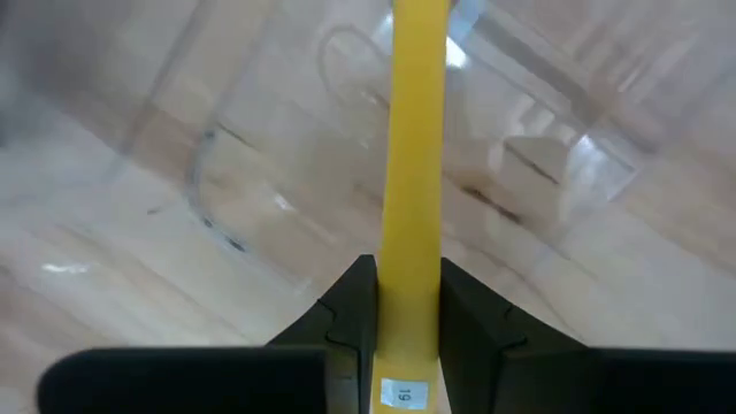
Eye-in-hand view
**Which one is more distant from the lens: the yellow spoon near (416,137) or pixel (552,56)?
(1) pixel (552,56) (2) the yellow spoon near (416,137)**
1

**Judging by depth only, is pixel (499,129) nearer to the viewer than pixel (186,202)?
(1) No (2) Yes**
2

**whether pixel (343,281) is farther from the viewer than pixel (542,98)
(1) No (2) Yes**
1

